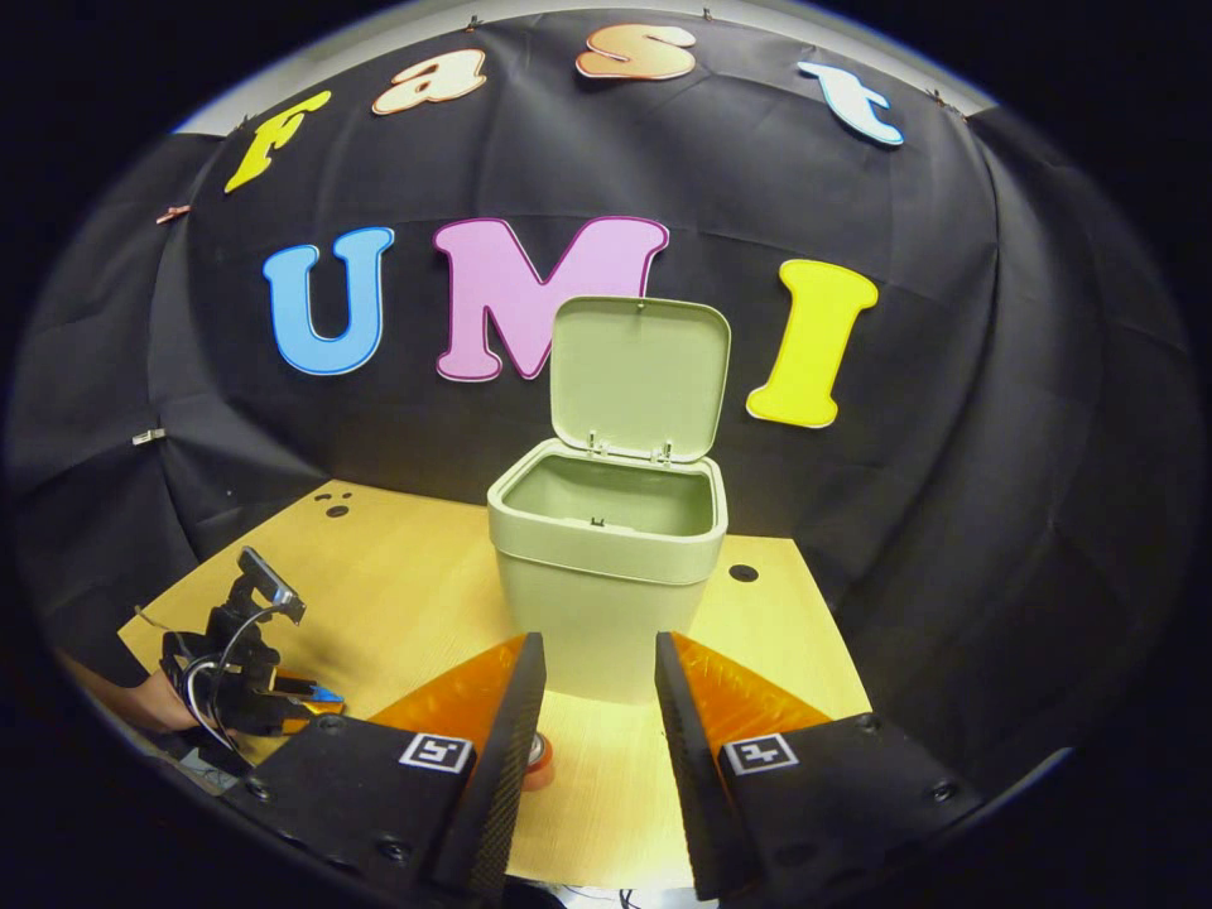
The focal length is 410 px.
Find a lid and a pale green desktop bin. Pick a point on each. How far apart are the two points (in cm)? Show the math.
Lid: pixel (636, 349), depth ≈ 40.6 cm
Pale green desktop bin: pixel (643, 427), depth ≈ 44.5 cm
Difference in the image plane ≈ 9.0 cm
Depth difference = 44.5 − 40.6 = 3.9 cm
Total distance = √(difference in the image plane² + depth difference²) = √(9.0² + 3.9²) = 9.8 cm
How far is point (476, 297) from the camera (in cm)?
53.6
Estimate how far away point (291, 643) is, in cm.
37.1
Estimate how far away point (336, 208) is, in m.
0.438
